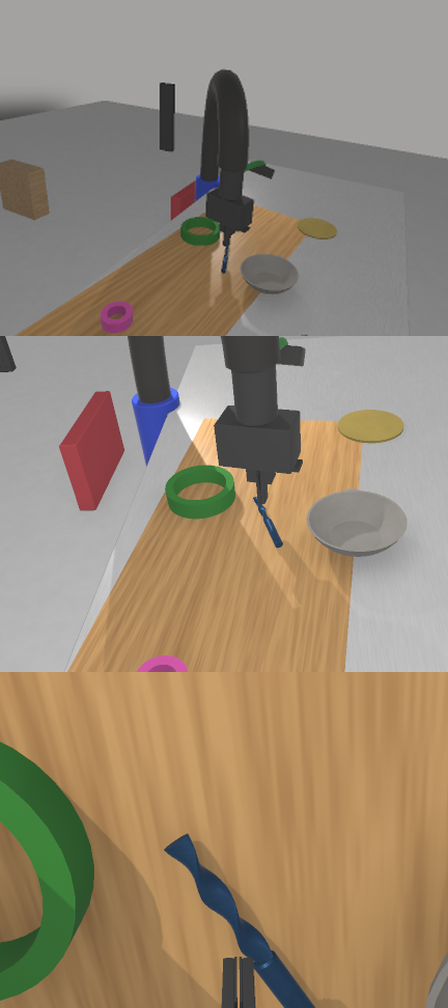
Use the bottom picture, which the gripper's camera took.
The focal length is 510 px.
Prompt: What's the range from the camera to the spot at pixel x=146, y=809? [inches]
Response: Around 7.1 in.

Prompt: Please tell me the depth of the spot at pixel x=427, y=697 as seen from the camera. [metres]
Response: The depth is 0.163 m.

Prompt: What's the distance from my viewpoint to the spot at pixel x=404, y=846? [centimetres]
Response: About 18.3 cm from the camera.

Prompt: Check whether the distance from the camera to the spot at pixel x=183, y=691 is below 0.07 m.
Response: no

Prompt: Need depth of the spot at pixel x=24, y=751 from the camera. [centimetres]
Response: Somewhere near 17.4 cm.

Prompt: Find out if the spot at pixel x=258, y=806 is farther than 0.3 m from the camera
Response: no

